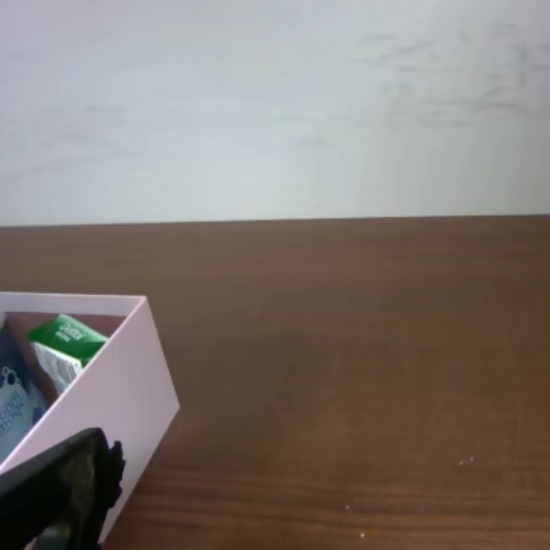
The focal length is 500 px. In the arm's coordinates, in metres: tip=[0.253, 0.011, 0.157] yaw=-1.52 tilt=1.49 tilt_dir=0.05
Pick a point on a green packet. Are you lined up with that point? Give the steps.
Green packet: pixel (67, 342)
Going straight down, the gripper lands: below the picture
Error right in the picture ≈ -0.160 m
Error up in the picture ≈ 0.153 m
Picture right, in the arm's axes = (cos(yaw), sin(yaw)) = (cos(-1.52), sin(-1.52)) = (0.051, -0.999)
Picture up, in the arm's axes = (-sin(yaw), cos(yaw)) = (0.999, 0.051)
Move = error right · picture right + error up · picture up = -0.160 · (0.051, -0.999) + 0.153 · (0.999, 0.051) = (0.145, 0.168) m
Goal = tip + move = (0.253, 0.011) + (0.145, 0.168) = (0.398, 0.179) m
Distance to move = √(0.145² + 0.168²) = 0.222 m
Lined up (within 0.02 m)? 0.222 ≥ 0.02, so no
